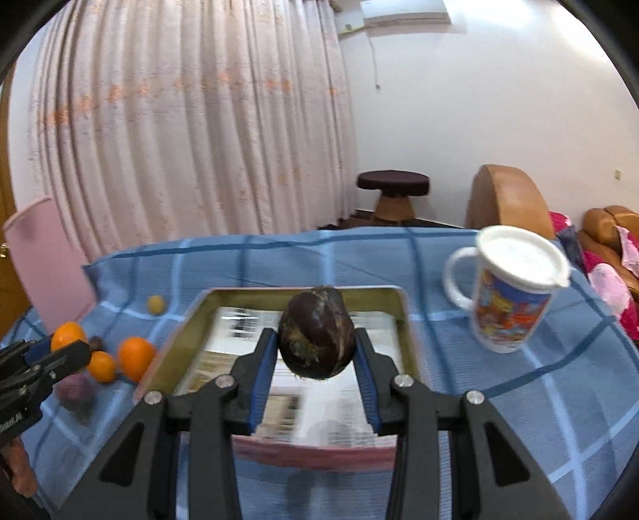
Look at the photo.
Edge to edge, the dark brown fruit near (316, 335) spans four centimetres.
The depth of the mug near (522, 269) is fourteen centimetres.
